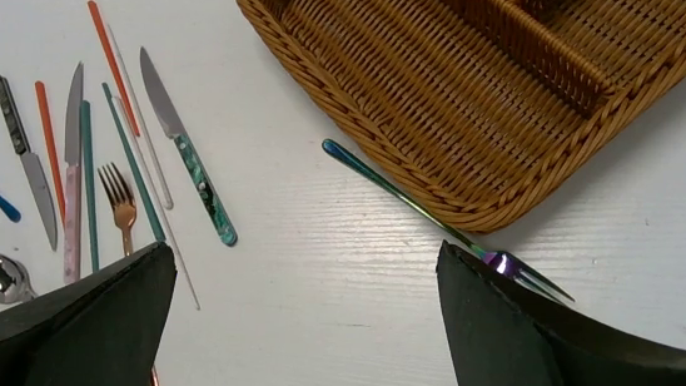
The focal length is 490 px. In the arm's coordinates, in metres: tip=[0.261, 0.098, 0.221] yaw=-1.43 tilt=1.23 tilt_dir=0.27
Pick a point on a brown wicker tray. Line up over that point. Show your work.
Brown wicker tray: at (427, 68)
Going straight down, the gripper lands at: (418, 317)
Error right in the image ≈ 0.018 m
Error up in the image ≈ 0.187 m
Image right, in the arm's axes = (cos(yaw), sin(yaw)) = (cos(-1.43), sin(-1.43)) = (0.140, -0.990)
Image up, in the arm's axes = (-sin(yaw), cos(yaw)) = (0.990, 0.140)
Move = error right · image right + error up · image up = 0.018 · (0.140, -0.990) + 0.187 · (0.990, 0.140) = (0.188, 0.008) m
New position = tip + move = (0.261, 0.098) + (0.188, 0.008) = (0.449, 0.106) m
Length of the move = √(0.188² + 0.008²) = 0.188 m
Lined up already (within 0.02 m)? 0.188 ≥ 0.02, so no
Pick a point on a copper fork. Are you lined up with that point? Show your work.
Copper fork: at (123, 206)
Going straight down, the gripper lands at: (418, 317)
Error right in the image ≈ -0.260 m
Error up in the image ≈ 0.104 m
Image right, in the arm's axes = (cos(yaw), sin(yaw)) = (cos(-1.43), sin(-1.43)) = (0.140, -0.990)
Image up, in the arm's axes = (-sin(yaw), cos(yaw)) = (0.990, 0.140)
Move = error right · image right + error up · image up = -0.260 · (0.140, -0.990) + 0.104 · (0.990, 0.140) = (0.067, 0.272) m
New position = tip + move = (0.261, 0.098) + (0.067, 0.272) = (0.328, 0.370) m
Length of the move = √(0.067² + 0.272²) = 0.280 m
Lined up (within 0.02 m)? 0.280 ≥ 0.02, so no
